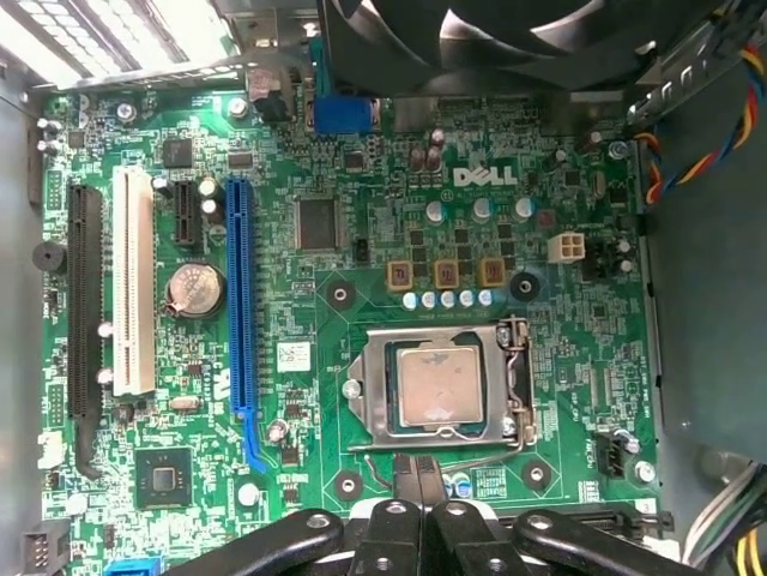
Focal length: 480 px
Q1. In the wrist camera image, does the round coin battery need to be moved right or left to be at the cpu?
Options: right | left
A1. right

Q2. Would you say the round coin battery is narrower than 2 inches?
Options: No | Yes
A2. Yes

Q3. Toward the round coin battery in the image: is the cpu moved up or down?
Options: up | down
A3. up

